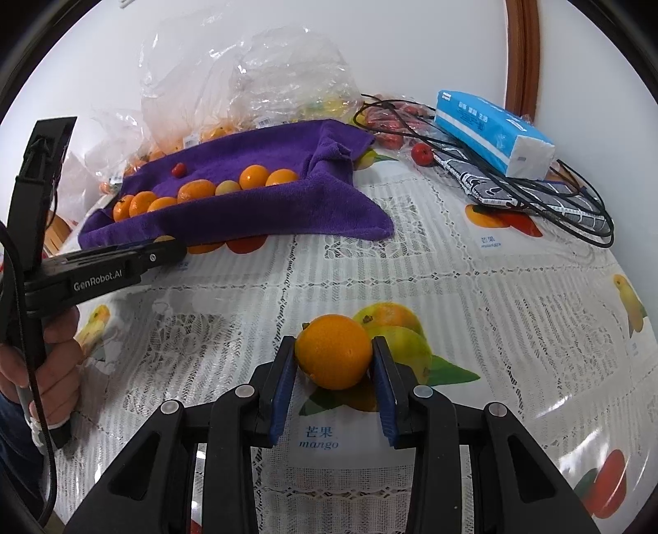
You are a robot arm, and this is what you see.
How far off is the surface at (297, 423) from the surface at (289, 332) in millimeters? approximately 52 mm
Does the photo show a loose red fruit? yep
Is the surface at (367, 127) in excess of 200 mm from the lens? yep
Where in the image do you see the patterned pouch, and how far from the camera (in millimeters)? (485, 189), 183 mm
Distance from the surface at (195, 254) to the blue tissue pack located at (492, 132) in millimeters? approximately 322 mm
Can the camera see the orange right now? yep
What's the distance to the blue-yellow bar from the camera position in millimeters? not in frame
